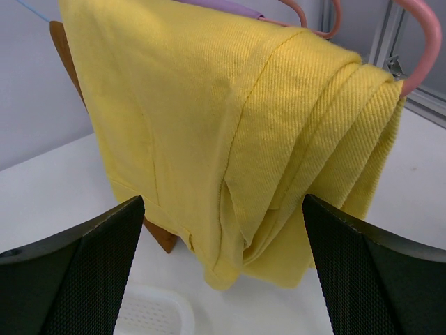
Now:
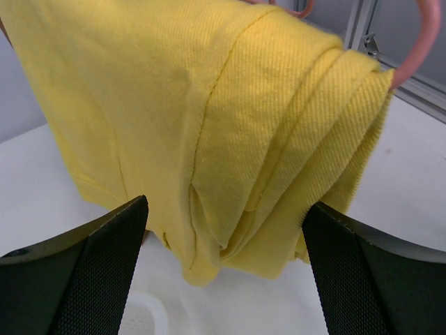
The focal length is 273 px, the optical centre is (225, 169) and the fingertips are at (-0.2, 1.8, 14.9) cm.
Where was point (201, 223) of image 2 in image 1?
[228, 220]
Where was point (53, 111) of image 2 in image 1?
[100, 118]
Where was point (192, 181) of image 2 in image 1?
[225, 177]
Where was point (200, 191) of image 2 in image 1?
[231, 186]
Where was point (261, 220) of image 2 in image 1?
[284, 219]
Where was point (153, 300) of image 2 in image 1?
[181, 300]
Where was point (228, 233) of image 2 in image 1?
[253, 228]
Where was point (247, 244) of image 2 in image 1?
[269, 246]
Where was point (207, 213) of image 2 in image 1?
[235, 207]
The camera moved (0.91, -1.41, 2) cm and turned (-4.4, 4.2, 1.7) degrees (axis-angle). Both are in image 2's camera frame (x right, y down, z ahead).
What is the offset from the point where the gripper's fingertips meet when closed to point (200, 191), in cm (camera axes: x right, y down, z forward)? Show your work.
In image 1: (231, 186)
Lens distortion: small
With the camera's turn undone = (231, 186) rotated by (4.4, -4.2, -1.7) degrees = (211, 165)
Shift in y = 165 − 191 = -26 px
Pixels from centre = 165 − 169 = -4 px
Depth = (focal length × move down − pixels from centre × move ahead) ÷ shift = (273 × (-1.41) − (-4) × 2) ÷ (-26) = (-384.93 − (-8)) ÷ (-26) = -376.93 ÷ (-26) = 14.5 cm
Right of the camera = (x − centre x) × depth ÷ focal length = (200 − 225) × 14.5 ÷ 273 = -1.3 cm
Down from the camera = (y − centre y) × depth ÷ focal length = (191 − 169) × 14.5 ÷ 273 = 1.2 cm
From the fingertips = (right, down, depth) − fingertips = (-1.3, 1.2, 14.5) − (-0.2, 1.8, 14.9) = (-1.1, -0.6, -0.4) cm
Would the fingertips close on that exact spot? yes
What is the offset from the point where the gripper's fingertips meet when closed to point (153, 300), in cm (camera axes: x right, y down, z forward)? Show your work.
In image 1: (181, 300)
Lens distortion: small
With the camera's turn undone = (181, 300) rotated by (4.4, -4.2, -1.7) degrees = (166, 278)
Shift in y = 278 − 300 = -22 px
Pixels from centre = 278 − 169 = 109 px
Depth = (focal length × move down − pixels from centre × move ahead) ÷ shift = (273 × (-1.41) − 109 × 2) ÷ (-22) = (-384.93 − 218) ÷ (-22) = -602.93 ÷ (-22) = 27.4 cm
Right of the camera = (x − centre x) × depth ÷ focal length = (153 − 225) × 27.4 ÷ 273 = -7.2 cm
Down from the camera = (y − centre y) × depth ÷ focal length = (300 − 169) × 27.4 ÷ 273 = 13.1 cm
From the fingertips = (right, down, depth) − fingertips = (-7.2, 13.1, 27.4) − (-0.2, 1.8, 14.9) = (-7.0, 11.3, 12.5) cm
Would the fingertips close on that exact spot? no
